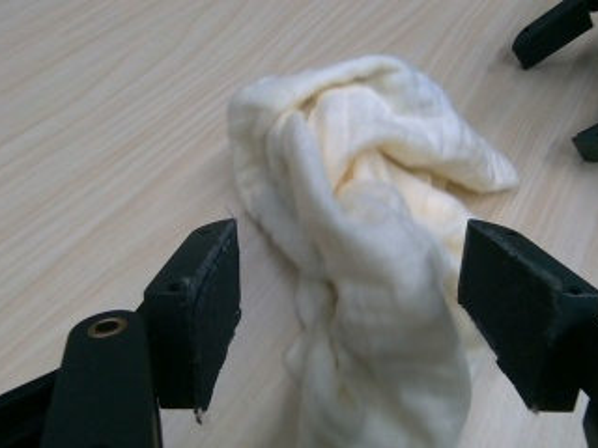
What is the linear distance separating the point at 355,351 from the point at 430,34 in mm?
233

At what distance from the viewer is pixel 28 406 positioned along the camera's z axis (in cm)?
6.3

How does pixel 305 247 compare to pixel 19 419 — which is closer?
pixel 19 419

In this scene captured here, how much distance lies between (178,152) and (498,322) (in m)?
0.170

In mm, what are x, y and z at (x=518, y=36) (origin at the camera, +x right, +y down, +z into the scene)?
(134, -114, 239)

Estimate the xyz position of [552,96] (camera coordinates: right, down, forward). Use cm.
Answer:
(15.0, -7.6, 23.2)

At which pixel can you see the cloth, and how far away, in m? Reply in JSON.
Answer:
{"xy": [369, 232], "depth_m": 0.114}

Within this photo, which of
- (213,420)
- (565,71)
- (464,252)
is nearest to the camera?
(464,252)

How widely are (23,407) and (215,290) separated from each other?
1.37 inches

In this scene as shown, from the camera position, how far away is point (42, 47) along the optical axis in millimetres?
255

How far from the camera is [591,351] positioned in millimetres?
68

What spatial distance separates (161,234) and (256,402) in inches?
3.28

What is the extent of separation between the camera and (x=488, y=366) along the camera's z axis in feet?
0.479

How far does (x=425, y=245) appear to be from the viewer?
4.71 inches

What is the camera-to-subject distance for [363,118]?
0.159 m

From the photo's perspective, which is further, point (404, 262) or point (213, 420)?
point (213, 420)

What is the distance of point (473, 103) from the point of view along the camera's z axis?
0.228m

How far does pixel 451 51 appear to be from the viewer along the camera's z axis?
0.840ft
